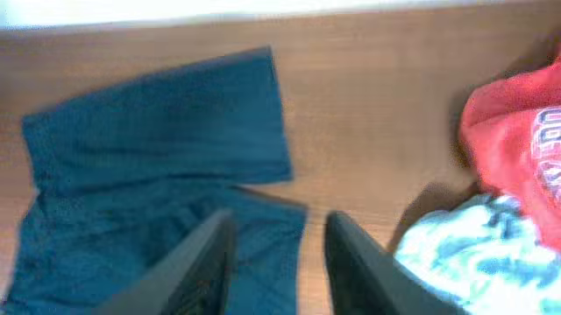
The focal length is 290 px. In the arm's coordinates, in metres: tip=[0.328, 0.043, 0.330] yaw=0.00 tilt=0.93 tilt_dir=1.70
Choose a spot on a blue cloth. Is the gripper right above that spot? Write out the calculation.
Blue cloth: pixel (472, 253)
Going straight down, the gripper lands at: (320, 295)
Gap right in the picture ≈ 0.174 m
Gap up in the picture ≈ 0.039 m
Picture right, in the arm's axes = (cos(yaw), sin(yaw)) = (cos(0.00), sin(0.00)) = (1.000, 0.000)
Picture up, in the arm's axes = (-sin(yaw), cos(yaw)) = (0.000, 1.000)
Move = gap right × picture right + gap up × picture up = 0.174 × (1.000, 0.000) + 0.039 × (0.000, 1.000) = (0.174, 0.039) m
New position = tip + move = (0.328, 0.043) + (0.174, 0.039) = (0.502, 0.082) m
Length of the move = √(0.174² + 0.039²) = 0.178 m
Lined up (within 0.02 m)? 0.178 ≥ 0.02, so no
